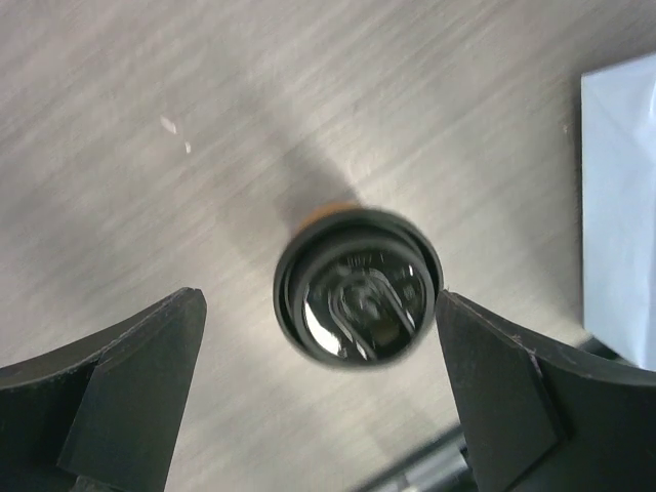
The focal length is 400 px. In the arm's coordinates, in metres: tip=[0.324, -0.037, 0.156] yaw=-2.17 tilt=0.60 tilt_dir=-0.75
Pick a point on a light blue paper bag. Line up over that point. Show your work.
Light blue paper bag: at (618, 94)
Where the gripper would land: (313, 268)
Offset right in the image ~ 0.195 m
Offset up in the image ~ 0.083 m
Image right, in the arm's axes = (cos(yaw), sin(yaw)) = (cos(-2.17), sin(-2.17)) = (-0.564, -0.826)
Image up, in the arm's axes = (-sin(yaw), cos(yaw)) = (0.826, -0.564)
Move = offset right * image right + offset up * image up = 0.195 * (-0.564, -0.826) + 0.083 * (0.826, -0.564) = (-0.041, -0.208) m
Goal = tip + move = (0.324, -0.037) + (-0.041, -0.208) = (0.283, -0.245) m
Length of the move = sqrt((-0.041)**2 + (-0.208)**2) = 0.212 m
Lined up before the move (within 0.02 m)? 0.212 >= 0.02, so no
